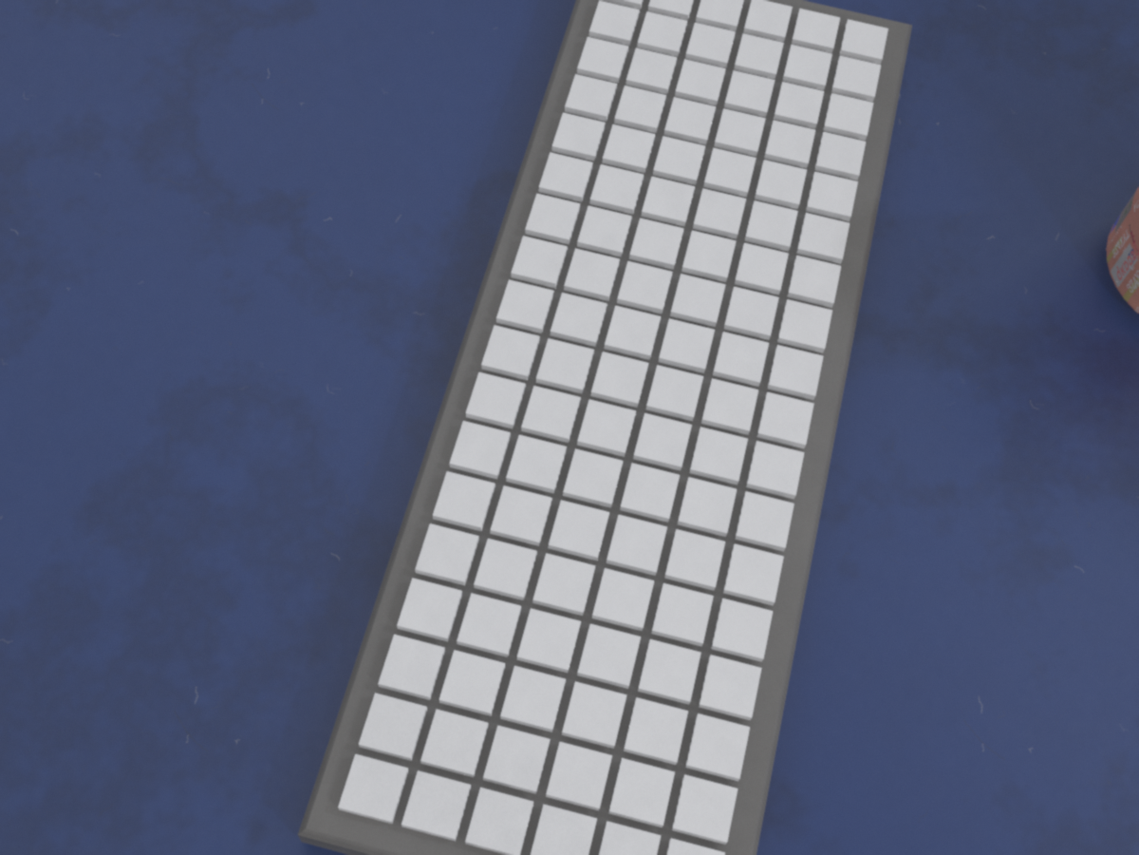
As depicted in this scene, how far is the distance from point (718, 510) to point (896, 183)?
0.165 m

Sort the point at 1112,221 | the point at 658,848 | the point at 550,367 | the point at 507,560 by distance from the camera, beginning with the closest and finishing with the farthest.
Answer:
the point at 658,848 → the point at 507,560 → the point at 550,367 → the point at 1112,221

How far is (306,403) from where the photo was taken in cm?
49.9

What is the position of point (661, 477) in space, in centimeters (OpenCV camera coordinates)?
(3.0, 1.6, 47.4)

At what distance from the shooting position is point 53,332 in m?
0.506

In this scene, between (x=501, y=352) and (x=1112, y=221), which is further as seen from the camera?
(x=1112, y=221)

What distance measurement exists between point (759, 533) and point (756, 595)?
0.021 m

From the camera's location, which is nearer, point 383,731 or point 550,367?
point 383,731

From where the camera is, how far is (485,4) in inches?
23.01

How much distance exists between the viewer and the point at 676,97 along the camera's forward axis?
21.66 inches

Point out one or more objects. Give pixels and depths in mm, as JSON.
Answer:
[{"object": "keyboard", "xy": [628, 450], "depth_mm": 481}]

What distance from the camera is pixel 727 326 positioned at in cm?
50.3

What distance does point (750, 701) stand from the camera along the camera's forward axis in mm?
442

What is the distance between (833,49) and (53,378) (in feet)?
1.029

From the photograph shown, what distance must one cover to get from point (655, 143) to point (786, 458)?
135 millimetres

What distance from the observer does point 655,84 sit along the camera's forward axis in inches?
21.60

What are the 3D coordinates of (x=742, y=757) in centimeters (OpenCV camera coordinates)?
(5.1, 9.8, 43.4)

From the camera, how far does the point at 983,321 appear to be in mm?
528
